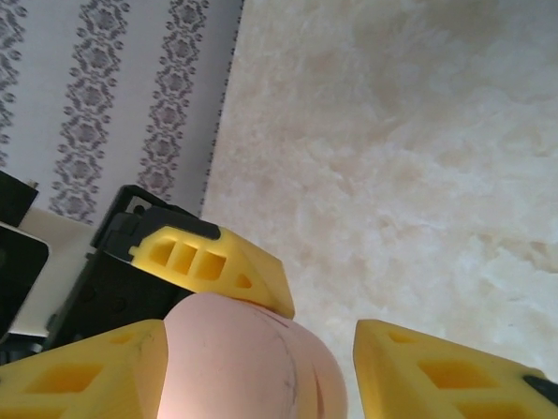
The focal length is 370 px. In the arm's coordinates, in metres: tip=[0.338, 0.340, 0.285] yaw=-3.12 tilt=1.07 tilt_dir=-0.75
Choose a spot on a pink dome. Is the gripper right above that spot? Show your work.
Pink dome: at (249, 363)
Spot straight below the gripper: (277, 335)
Gap right in the picture: about -0.006 m
Gap up in the picture: about -0.008 m
Picture right, in the arm's axes = (cos(yaw), sin(yaw)) = (cos(-3.12), sin(-3.12)) = (-1.000, -0.022)
Picture up, in the arm's axes = (-sin(yaw), cos(yaw)) = (0.022, -1.000)
Move = gap right * picture right + gap up * picture up = -0.006 * (-1.000, -0.022) + (-0.008) * (0.022, -1.000) = (0.006, 0.008) m
Target = tip + move = (0.338, 0.340) + (0.006, 0.008) = (0.344, 0.348) m
Distance to move = sqrt(0.006^2 + 0.008^2) = 0.010 m
Lined up (within 0.02 m)? 0.010 < 0.02, so yes
